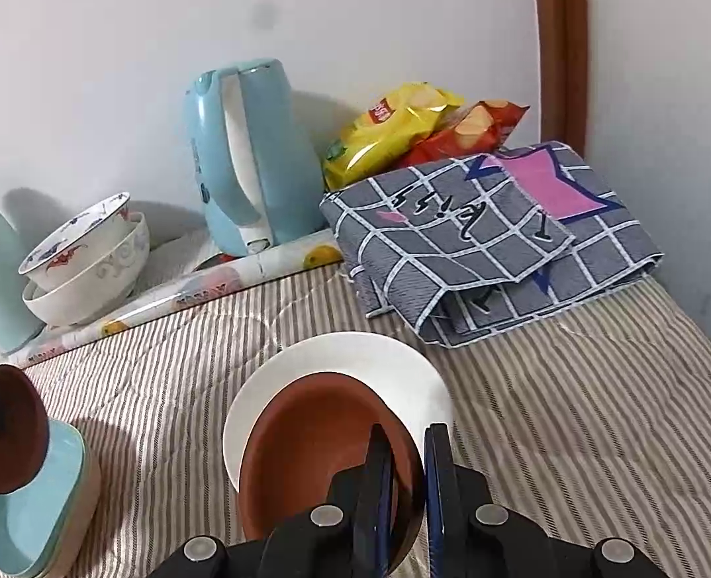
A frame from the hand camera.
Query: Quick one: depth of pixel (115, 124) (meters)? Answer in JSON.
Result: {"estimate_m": 0.451}
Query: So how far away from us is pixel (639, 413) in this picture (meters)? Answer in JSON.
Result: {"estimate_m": 0.213}
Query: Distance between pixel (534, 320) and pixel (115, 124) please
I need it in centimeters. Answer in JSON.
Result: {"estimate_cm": 55.3}
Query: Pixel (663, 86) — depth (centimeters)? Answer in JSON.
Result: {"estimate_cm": 32.1}
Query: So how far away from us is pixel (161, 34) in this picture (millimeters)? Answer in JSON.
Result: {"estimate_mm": 401}
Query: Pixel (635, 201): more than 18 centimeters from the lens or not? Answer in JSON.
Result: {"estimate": true}
